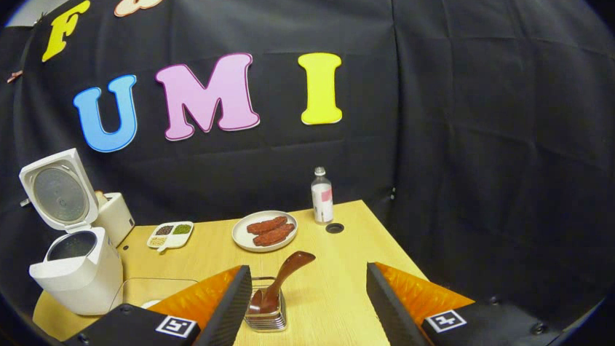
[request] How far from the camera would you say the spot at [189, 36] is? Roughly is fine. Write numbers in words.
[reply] Twenty-five inches
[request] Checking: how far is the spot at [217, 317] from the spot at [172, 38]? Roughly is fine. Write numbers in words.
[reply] Thirty-eight inches
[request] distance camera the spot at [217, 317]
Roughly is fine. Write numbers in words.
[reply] Three inches
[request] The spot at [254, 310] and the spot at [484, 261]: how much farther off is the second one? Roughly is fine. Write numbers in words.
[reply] Eleven inches
